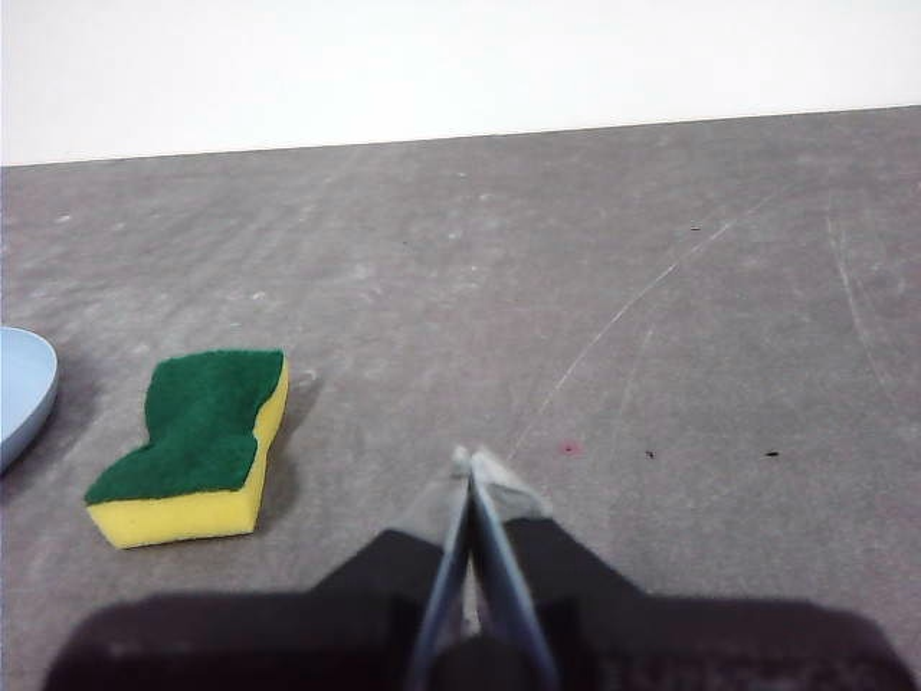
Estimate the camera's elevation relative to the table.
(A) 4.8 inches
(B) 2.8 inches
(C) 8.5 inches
C
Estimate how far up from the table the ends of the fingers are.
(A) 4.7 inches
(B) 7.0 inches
A
